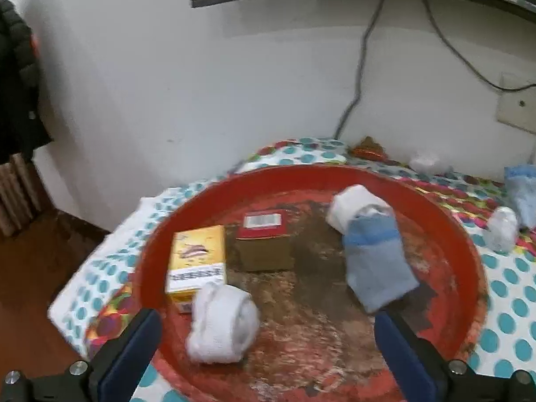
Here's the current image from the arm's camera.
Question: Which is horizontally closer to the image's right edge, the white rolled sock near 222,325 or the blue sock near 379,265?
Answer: the blue sock

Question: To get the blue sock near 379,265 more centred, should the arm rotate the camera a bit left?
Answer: no

